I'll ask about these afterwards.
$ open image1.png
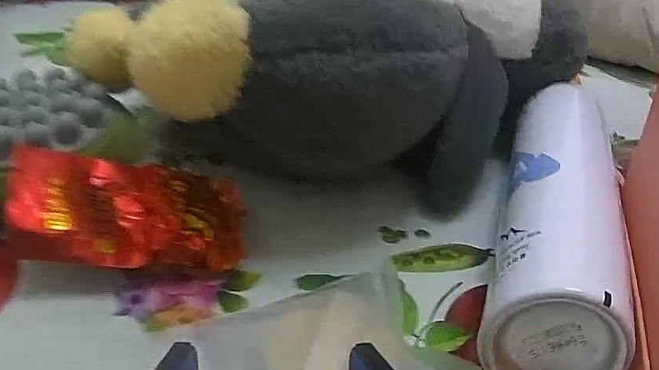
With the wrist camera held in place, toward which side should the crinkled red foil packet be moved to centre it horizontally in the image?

right

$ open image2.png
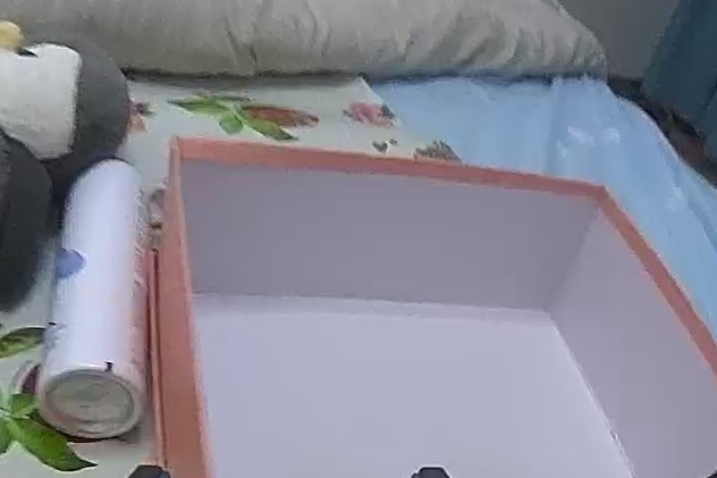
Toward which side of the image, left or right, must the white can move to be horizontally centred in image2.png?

right

